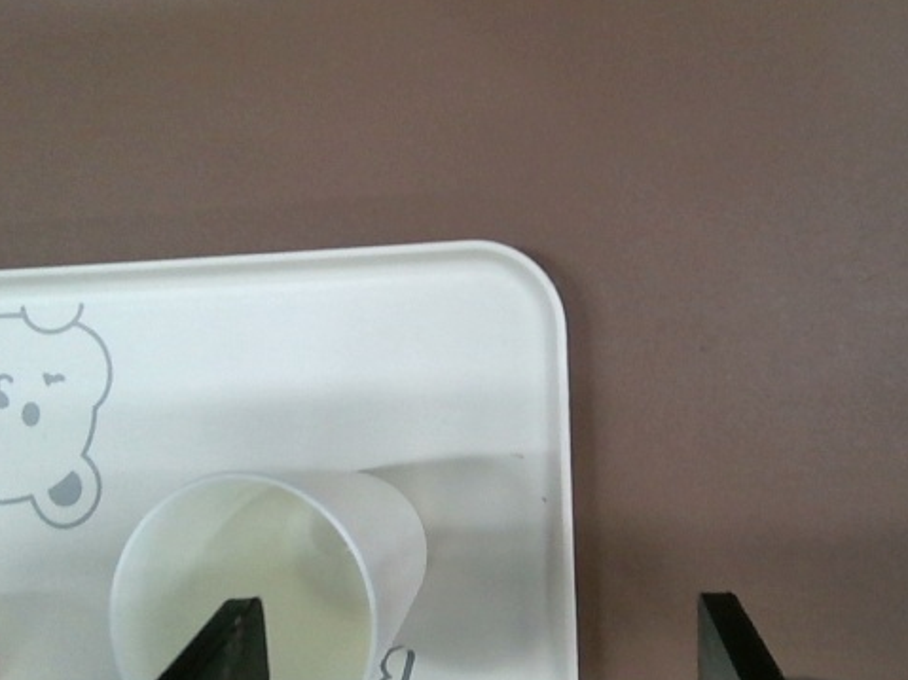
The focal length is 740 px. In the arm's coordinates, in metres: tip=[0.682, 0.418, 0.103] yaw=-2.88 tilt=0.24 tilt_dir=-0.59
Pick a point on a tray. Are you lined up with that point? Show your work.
Tray: pixel (408, 364)
Going straight down, the gripper lands at: (543, 523)
Gap right in the image ≈ -0.049 m
Gap up in the image ≈ 0.059 m
Image right, in the arm's axes = (cos(yaw), sin(yaw)) = (cos(-2.88), sin(-2.88)) = (-0.966, -0.259)
Image up, in the arm's axes = (-sin(yaw), cos(yaw)) = (0.259, -0.966)
Move = gap right * image right + gap up * image up = -0.049 * (-0.966, -0.259) + 0.059 * (0.259, -0.966) = (0.063, -0.044) m
Target = tip + move = (0.682, 0.418) + (0.063, -0.044) = (0.745, 0.374) m
Distance to move = sqrt(0.063^2 + (-0.044)^2) = 0.077 m
Lined up (within 0.02 m)? 0.077 >= 0.02, so no
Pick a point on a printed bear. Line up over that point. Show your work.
Printed bear: pixel (14, 389)
Going straight down, the gripper lands at: (543, 523)
Gap right in the image ≈ -0.220 m
Gap up in the image ≈ 0.051 m
Image right, in the arm's axes = (cos(yaw), sin(yaw)) = (cos(-2.88), sin(-2.88)) = (-0.966, -0.259)
Image up, in the arm's axes = (-sin(yaw), cos(yaw)) = (0.259, -0.966)
Move = gap right * image right + gap up * image up = -0.220 * (-0.966, -0.259) + 0.051 * (0.259, -0.966) = (0.226, 0.008) m
Target = tip + move = (0.682, 0.418) + (0.226, 0.008) = (0.908, 0.426) m
Distance to move = sqrt(0.226^2 + 0.008^2) = 0.226 m
Lined up before the move (within 0.02 m)? 0.226 >= 0.02, so no
